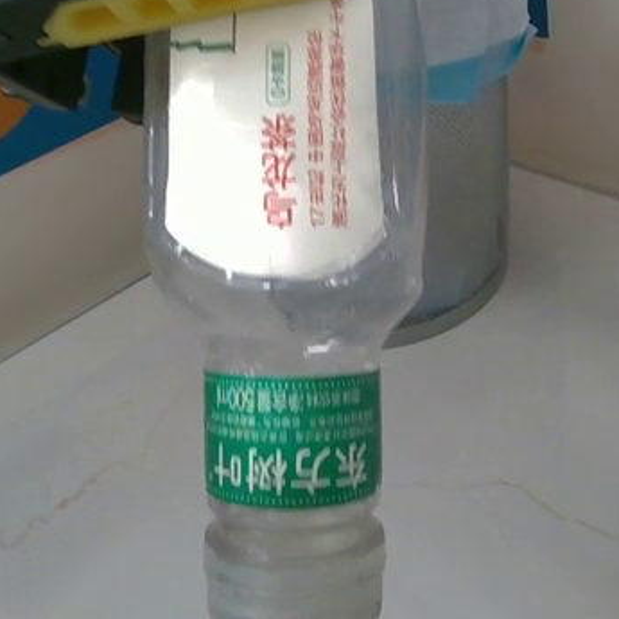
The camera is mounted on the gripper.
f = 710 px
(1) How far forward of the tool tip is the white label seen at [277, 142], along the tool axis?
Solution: About 6.0 cm.
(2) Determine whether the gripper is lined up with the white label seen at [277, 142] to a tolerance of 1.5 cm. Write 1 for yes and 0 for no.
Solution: 0
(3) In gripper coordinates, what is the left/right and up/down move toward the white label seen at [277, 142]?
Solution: 0.8 cm left; 2.7 cm up.
